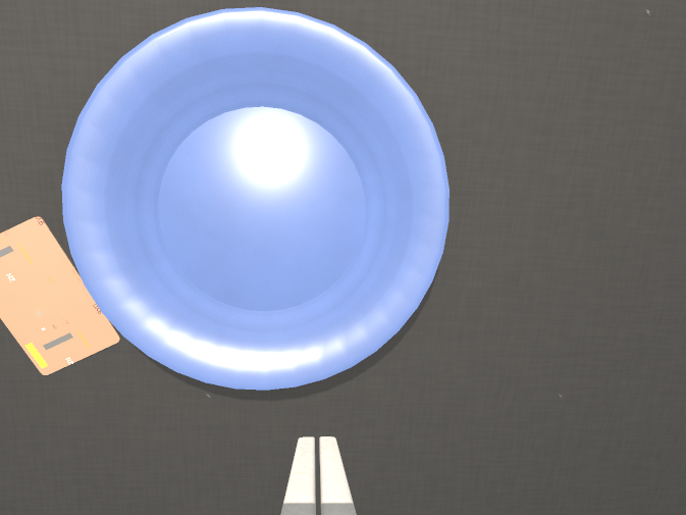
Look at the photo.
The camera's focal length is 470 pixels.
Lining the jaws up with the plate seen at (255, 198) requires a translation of 3.3 centimeters to the left and 1.7 centimeters up.
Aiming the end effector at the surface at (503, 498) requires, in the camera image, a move down.
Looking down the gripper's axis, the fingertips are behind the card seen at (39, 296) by 16.9 centimeters.
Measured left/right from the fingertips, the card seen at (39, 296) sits 16.1 centimeters to the left.
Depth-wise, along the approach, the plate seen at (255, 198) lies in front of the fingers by 18.0 centimeters.
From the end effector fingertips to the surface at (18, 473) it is 29.7 centimeters.
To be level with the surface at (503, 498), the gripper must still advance 18.1 centimeters.
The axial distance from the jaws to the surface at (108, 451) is 16.4 centimeters.
